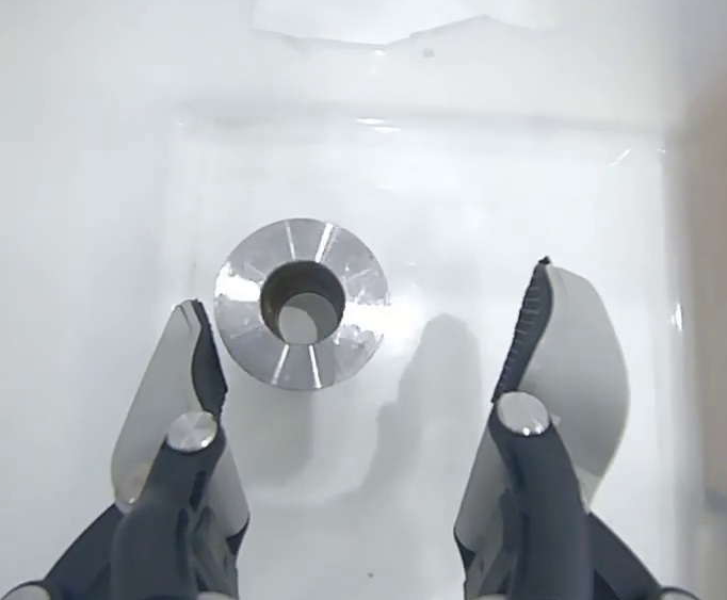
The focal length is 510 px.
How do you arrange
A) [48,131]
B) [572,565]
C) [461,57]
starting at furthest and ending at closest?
[461,57]
[48,131]
[572,565]

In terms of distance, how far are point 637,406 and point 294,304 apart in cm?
11.8

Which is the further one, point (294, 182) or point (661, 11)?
point (294, 182)

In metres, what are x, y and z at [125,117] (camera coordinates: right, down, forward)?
(-0.072, -0.054, 0.151)

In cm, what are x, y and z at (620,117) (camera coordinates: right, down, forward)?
(8.6, -6.1, 16.6)

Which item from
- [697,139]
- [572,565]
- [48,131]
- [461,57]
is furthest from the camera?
[697,139]

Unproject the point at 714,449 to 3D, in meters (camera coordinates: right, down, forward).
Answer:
(0.108, 0.046, 0.151)

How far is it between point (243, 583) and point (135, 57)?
153mm

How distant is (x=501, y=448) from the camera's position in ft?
0.271

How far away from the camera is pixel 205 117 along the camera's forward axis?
0.163 meters

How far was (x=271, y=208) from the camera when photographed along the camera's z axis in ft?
0.532

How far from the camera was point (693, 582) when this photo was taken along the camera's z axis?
152 millimetres

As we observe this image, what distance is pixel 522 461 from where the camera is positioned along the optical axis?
0.080 m

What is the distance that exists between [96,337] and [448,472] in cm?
11.1

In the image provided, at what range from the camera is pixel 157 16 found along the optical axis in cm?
12.4

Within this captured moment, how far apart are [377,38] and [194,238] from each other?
3.14 inches

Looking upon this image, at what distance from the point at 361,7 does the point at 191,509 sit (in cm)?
11.4

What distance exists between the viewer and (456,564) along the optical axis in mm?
152

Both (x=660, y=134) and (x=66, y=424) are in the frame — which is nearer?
(x=66, y=424)

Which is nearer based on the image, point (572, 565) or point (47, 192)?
point (572, 565)

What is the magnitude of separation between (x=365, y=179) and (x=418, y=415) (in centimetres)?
7.7

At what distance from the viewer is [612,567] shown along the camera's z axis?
0.073 metres

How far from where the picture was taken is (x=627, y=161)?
171 millimetres
